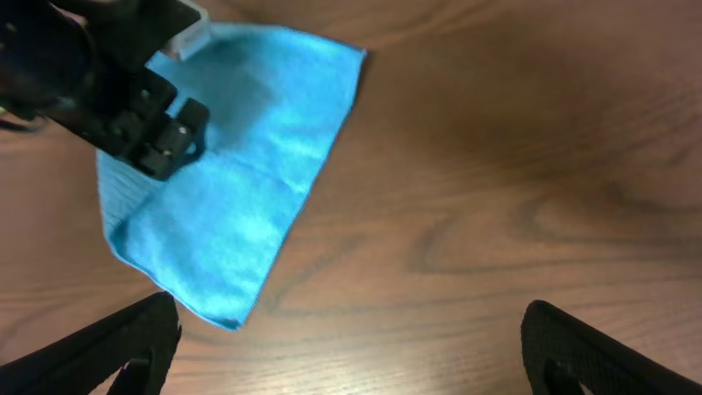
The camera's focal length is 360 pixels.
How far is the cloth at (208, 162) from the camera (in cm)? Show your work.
Actual size ≈ 28.6 cm
Endpoints: (151, 278), (275, 27)
Size in the image = √((275 - 151)² + (278 - 27)²) = 280 px
Distance = focal length · actual size / size in the image = 360 · 28.6 / 280 = 36.8 cm
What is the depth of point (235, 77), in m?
0.378
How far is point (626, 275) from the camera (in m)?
0.280
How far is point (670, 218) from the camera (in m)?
0.282
